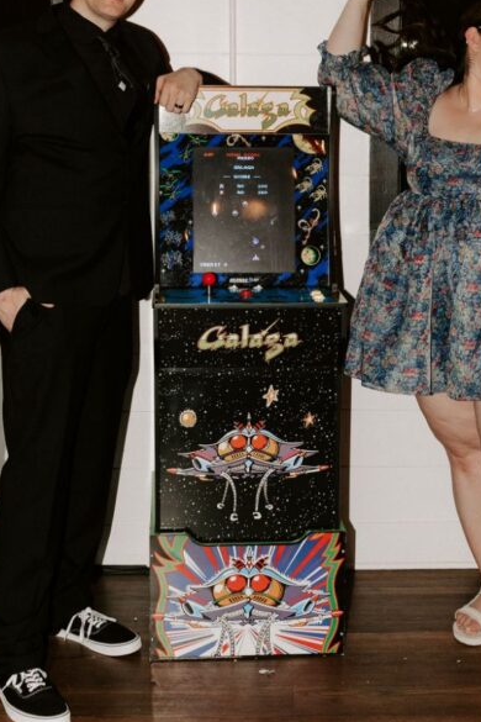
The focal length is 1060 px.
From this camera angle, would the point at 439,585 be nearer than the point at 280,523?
No

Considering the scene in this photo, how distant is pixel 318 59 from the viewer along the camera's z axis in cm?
315

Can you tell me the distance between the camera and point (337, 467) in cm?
275

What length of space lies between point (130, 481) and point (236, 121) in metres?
1.24

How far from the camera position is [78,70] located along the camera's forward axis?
2.49 meters

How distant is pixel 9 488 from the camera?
8.48 ft

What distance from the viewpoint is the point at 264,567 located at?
9.05 ft

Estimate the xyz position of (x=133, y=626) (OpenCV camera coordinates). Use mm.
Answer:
(-295, 735, 3048)

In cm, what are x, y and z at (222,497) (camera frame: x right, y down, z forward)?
(-4, 35, 275)

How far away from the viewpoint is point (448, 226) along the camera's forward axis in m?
2.52

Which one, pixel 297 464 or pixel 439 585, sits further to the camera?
pixel 439 585

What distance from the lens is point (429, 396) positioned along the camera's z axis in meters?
2.77

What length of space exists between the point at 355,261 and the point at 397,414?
0.50m

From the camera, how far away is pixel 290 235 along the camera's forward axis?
2764 mm

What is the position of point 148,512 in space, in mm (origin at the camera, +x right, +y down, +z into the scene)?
(-287, 473, 3402)

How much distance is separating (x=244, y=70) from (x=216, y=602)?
153 centimetres

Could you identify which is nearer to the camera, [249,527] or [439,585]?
[249,527]

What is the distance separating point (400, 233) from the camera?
2620 millimetres

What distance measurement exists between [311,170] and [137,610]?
4.49 ft

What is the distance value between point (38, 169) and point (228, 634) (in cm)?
128

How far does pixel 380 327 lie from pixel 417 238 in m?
0.24
